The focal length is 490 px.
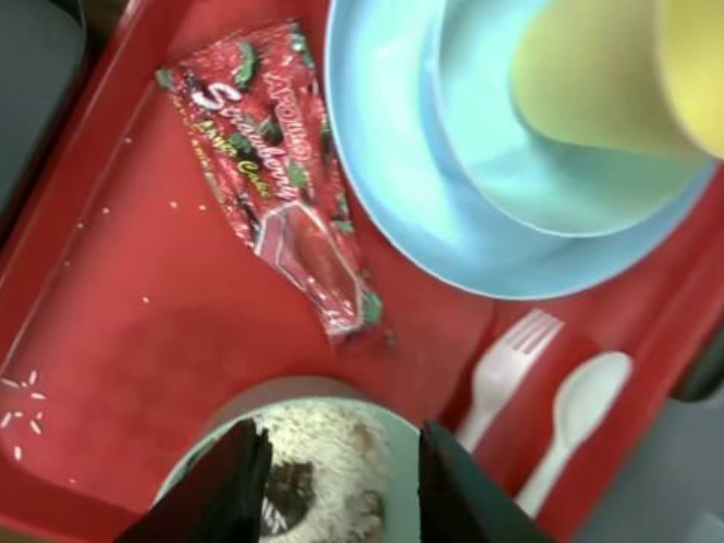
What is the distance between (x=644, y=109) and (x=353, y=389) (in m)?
0.15

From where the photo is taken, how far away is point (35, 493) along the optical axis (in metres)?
0.20

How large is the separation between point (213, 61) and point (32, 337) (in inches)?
5.11

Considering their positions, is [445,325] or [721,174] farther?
[721,174]

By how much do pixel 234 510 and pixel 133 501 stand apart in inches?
6.96

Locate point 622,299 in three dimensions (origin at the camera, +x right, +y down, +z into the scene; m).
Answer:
(0.134, 0.014, 0.256)

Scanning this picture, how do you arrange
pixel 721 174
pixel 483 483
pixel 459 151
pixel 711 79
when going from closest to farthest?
pixel 483 483
pixel 711 79
pixel 459 151
pixel 721 174

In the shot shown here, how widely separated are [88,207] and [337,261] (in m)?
0.10

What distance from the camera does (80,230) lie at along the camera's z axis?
0.608 ft

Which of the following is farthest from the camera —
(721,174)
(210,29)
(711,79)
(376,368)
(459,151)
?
(721,174)

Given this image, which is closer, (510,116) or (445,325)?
(510,116)

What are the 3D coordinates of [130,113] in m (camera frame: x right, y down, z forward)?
(-0.087, -0.059, 0.180)

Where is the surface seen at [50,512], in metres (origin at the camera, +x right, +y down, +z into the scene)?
(-0.130, 0.101, 0.198)

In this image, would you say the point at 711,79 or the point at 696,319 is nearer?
the point at 711,79

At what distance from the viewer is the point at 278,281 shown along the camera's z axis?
0.687 ft

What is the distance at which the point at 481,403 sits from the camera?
240 mm

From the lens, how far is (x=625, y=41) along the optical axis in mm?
136

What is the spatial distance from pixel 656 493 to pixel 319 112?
0.809ft

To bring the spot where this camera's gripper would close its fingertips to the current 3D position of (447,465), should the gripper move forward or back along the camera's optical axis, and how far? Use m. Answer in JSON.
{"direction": "back", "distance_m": 0.021}

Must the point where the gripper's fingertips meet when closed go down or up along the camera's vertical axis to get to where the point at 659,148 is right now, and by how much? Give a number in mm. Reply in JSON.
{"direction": "up", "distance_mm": 71}

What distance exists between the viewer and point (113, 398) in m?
0.20

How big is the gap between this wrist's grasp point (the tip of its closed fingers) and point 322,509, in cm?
12.9

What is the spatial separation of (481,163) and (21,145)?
18.2 centimetres

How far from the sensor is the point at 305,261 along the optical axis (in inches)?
8.02

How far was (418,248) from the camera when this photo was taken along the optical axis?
212 mm

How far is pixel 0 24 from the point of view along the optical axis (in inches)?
6.48

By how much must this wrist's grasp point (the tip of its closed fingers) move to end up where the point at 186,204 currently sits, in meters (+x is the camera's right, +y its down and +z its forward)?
(-0.066, -0.061, 0.098)
